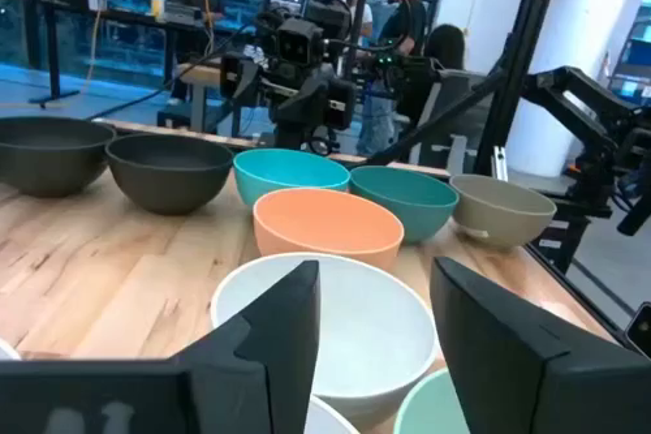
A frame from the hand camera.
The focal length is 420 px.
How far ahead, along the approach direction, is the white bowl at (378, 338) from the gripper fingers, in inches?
7.0
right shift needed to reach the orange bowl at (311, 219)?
No
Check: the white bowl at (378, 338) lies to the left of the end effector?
No
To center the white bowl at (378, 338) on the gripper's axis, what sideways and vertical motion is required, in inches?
right by 0.9 / down by 6.1
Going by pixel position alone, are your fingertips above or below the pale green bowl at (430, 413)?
Above
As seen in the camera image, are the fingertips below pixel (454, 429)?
No
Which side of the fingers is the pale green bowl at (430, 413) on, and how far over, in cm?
right by 3.9
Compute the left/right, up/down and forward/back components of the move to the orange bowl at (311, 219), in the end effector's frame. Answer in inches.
left by 1.5 / down by 4.9 / forward by 13.7
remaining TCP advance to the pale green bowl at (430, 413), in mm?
70
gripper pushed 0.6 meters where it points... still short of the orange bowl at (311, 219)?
No
